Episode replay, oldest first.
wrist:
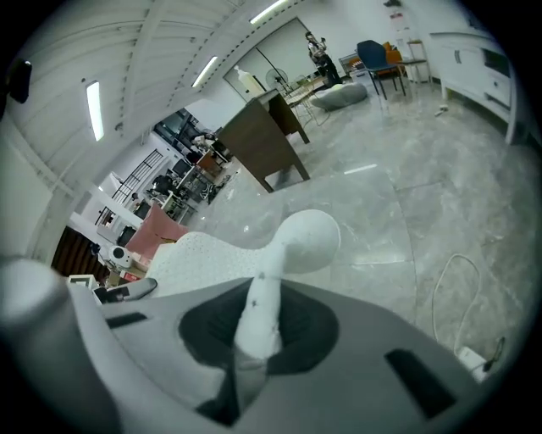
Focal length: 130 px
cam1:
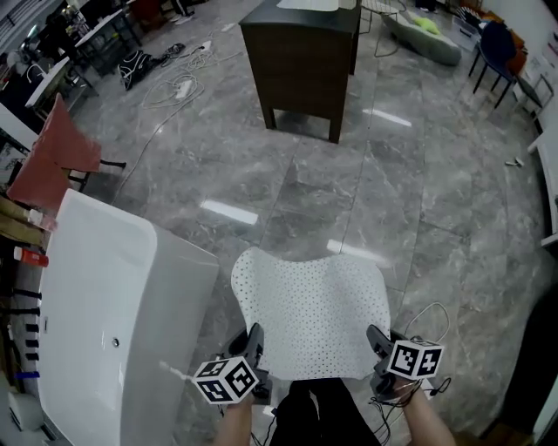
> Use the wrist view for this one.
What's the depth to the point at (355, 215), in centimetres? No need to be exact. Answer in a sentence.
I'd say 64 centimetres.
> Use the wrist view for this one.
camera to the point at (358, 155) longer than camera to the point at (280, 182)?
No
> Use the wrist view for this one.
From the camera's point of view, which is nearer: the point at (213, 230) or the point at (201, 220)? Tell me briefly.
The point at (213, 230), it seems.
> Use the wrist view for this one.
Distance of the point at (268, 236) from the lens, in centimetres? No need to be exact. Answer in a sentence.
It's about 100 centimetres away.
